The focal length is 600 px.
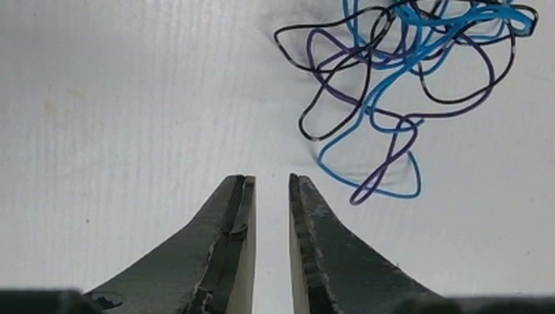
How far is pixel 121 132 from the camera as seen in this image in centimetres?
23.5

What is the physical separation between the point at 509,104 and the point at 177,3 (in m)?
0.18

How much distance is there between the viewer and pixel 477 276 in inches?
13.35

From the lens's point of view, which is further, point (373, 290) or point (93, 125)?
point (93, 125)

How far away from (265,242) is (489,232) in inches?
5.21

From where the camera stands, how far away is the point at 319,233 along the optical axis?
0.336 feet

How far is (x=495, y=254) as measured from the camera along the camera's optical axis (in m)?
0.34

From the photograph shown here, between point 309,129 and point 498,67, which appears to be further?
point 498,67

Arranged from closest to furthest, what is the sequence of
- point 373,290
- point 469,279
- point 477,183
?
point 373,290, point 477,183, point 469,279

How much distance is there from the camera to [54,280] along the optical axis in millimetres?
249

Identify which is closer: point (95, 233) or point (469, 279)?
point (95, 233)

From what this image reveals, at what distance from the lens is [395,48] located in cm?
26.4

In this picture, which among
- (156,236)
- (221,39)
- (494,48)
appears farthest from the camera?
(494,48)

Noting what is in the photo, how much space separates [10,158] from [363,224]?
0.537 ft

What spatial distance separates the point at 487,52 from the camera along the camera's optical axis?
0.28 m

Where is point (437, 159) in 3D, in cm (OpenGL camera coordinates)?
(8.0, -0.1, -29.7)

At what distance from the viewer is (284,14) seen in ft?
0.79

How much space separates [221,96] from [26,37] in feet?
0.25

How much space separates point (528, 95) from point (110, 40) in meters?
0.21

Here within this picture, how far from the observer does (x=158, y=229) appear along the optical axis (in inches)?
10.12

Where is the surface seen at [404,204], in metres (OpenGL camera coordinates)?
(0.064, -0.024, -0.301)

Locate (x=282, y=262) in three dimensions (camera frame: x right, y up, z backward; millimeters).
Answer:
(3, -50, -287)

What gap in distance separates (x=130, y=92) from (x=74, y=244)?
68mm
